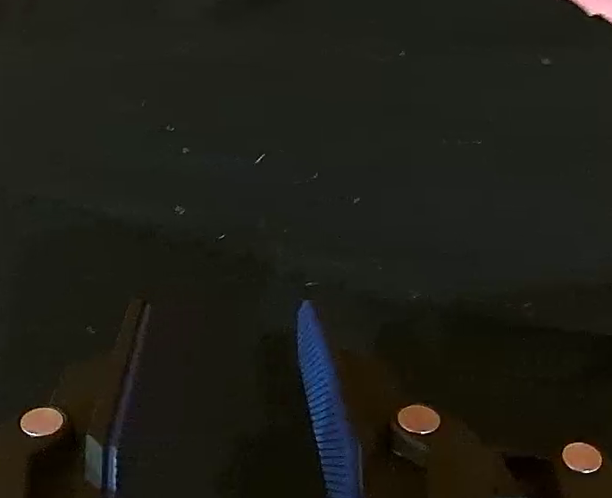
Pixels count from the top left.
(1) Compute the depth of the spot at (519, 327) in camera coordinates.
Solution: Roughly 18.0 cm.
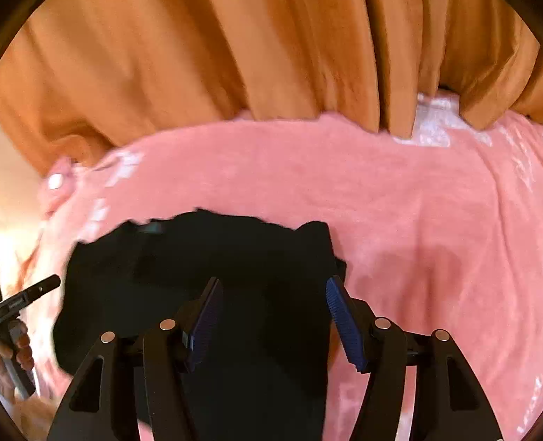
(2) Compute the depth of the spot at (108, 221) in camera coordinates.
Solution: Roughly 30.5 cm.
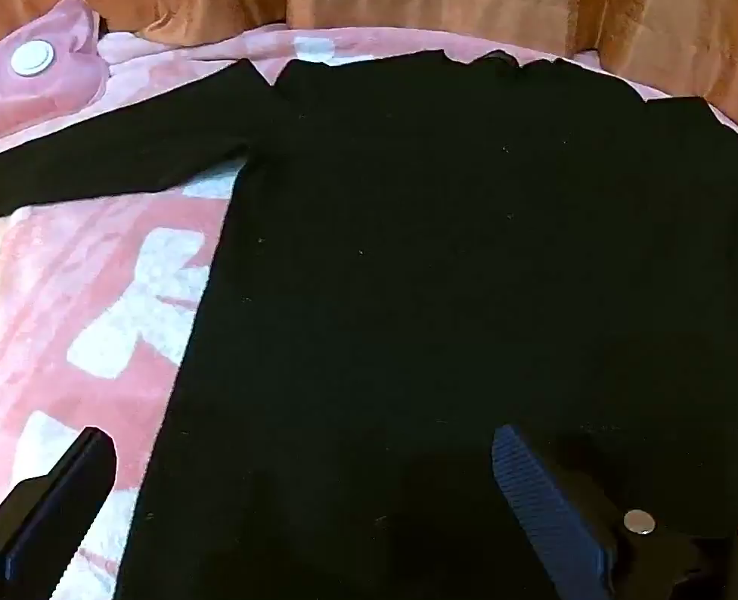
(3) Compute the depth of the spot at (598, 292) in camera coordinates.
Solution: Roughly 23.7 cm.
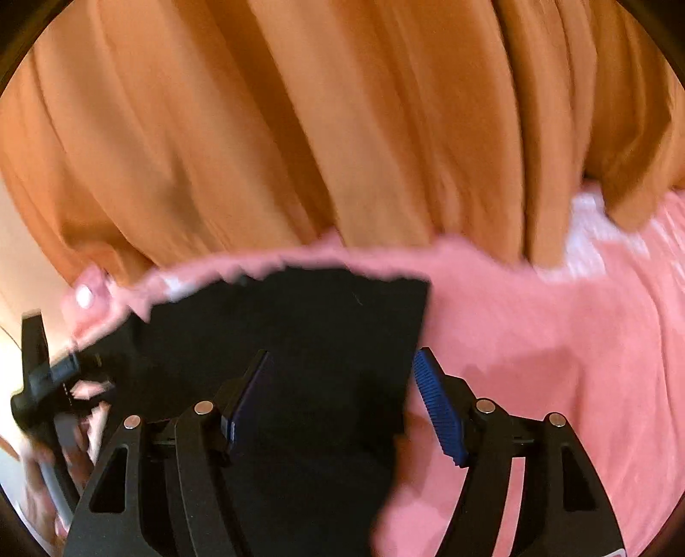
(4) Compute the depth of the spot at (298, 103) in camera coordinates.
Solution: Roughly 19.3 cm.
